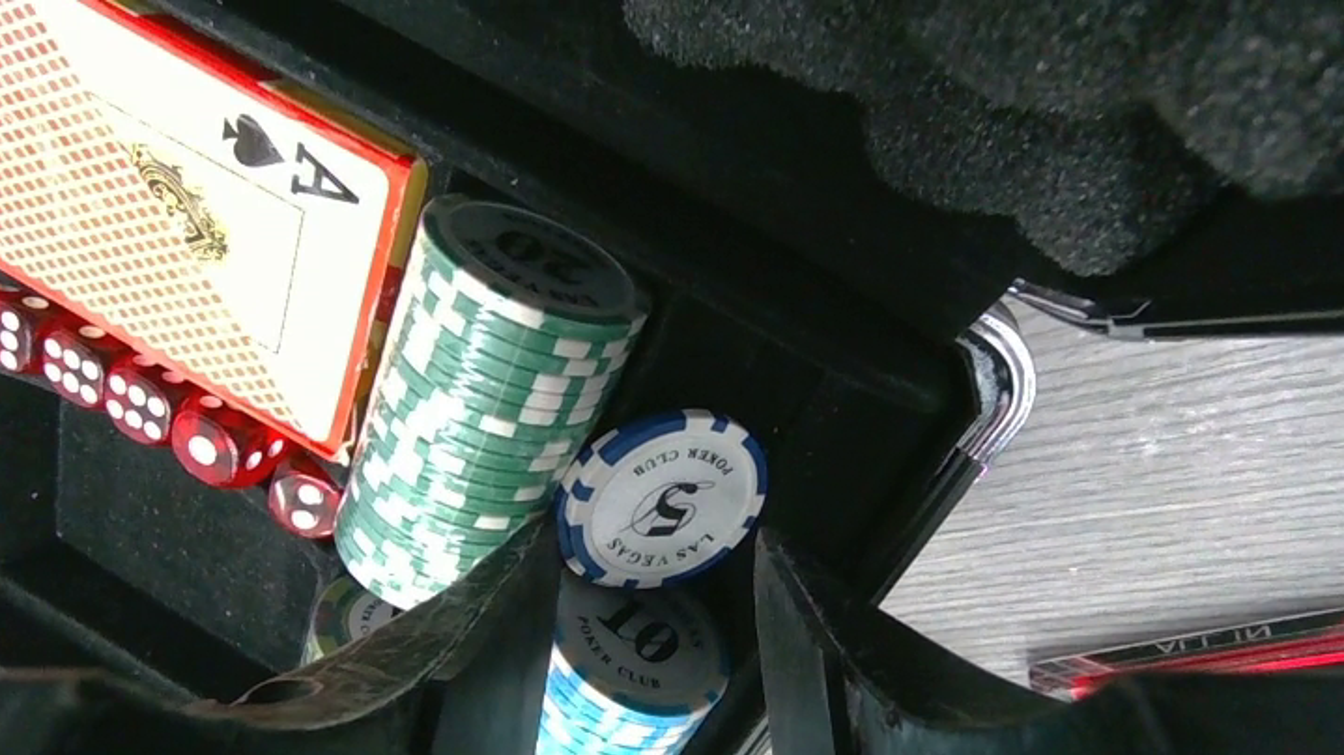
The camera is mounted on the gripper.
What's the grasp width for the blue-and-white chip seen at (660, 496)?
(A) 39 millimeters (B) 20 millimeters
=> A
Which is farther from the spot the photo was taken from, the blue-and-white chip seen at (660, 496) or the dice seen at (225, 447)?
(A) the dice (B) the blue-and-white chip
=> A
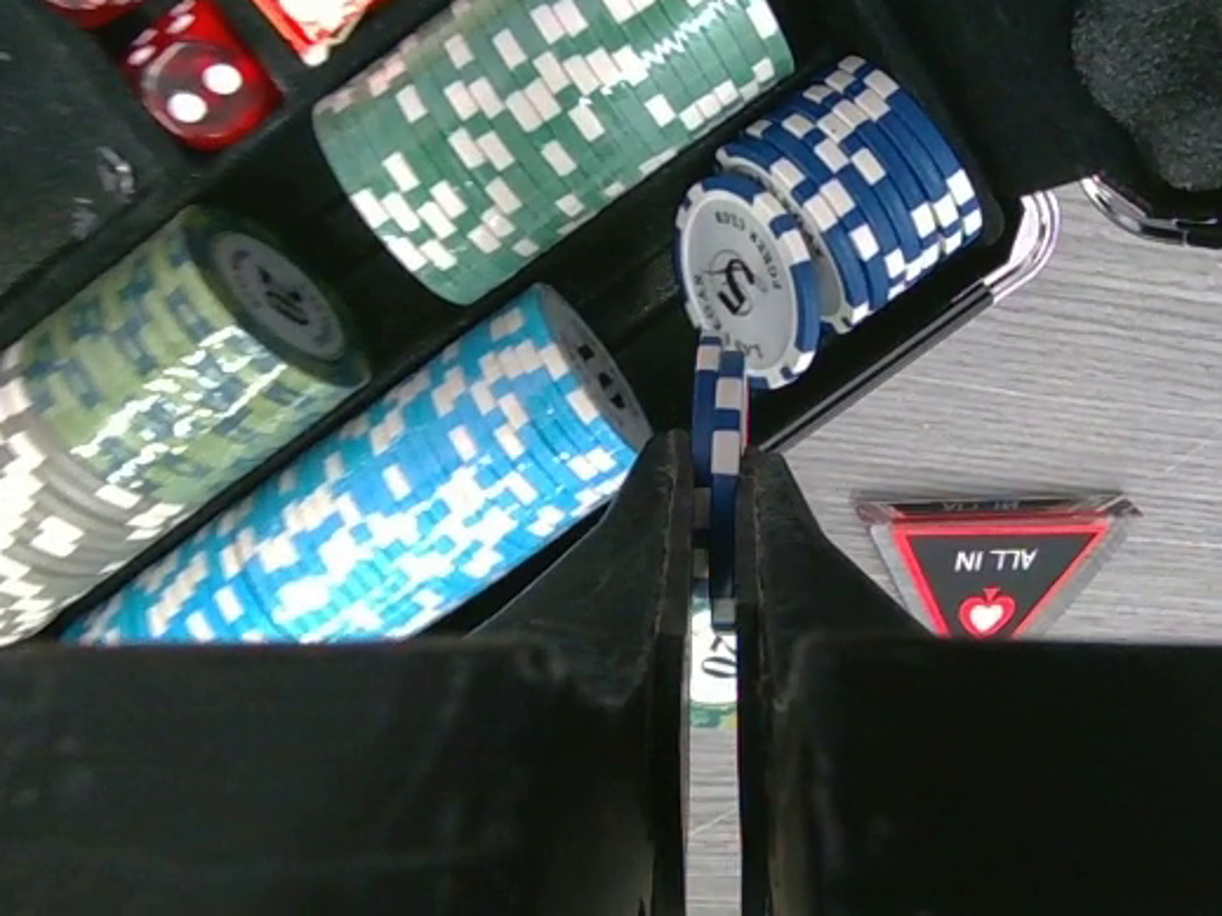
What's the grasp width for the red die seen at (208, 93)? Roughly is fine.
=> 18 millimeters
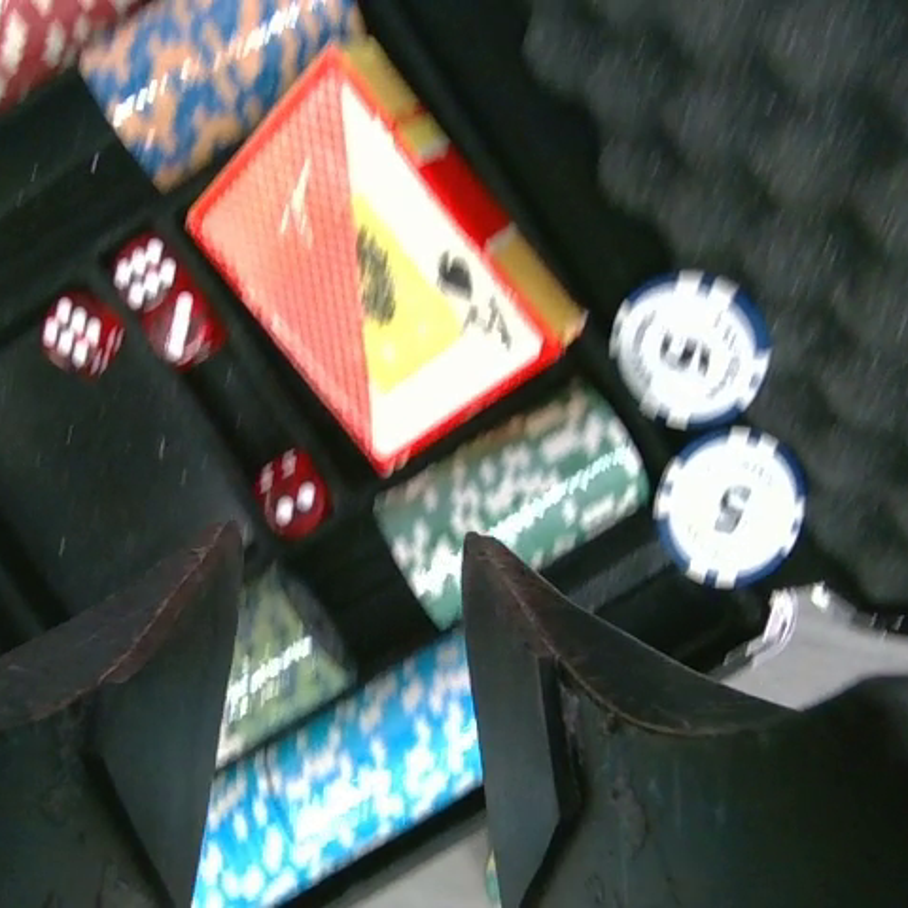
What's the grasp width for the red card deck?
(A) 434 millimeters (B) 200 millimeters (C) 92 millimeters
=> C
